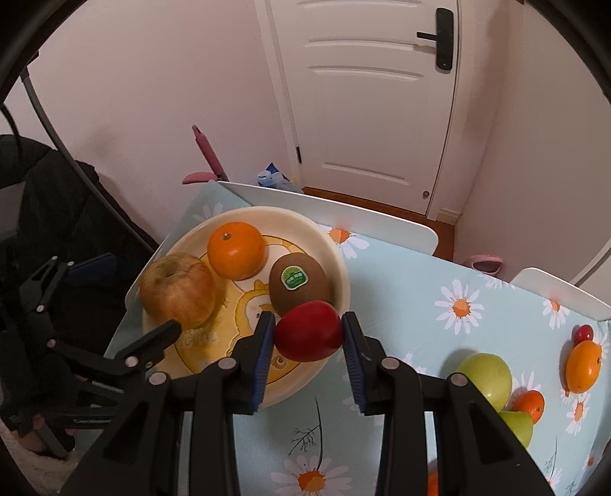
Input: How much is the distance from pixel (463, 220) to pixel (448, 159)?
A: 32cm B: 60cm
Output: A
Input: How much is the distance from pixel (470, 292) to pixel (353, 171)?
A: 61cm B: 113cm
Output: B
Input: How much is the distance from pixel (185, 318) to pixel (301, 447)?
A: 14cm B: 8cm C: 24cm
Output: A
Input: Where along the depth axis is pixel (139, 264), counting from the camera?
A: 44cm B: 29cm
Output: A
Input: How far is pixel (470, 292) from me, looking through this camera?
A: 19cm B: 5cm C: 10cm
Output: A
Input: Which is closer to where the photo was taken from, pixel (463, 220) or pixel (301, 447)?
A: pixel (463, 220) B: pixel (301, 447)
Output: B
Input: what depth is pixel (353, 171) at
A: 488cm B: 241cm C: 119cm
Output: C
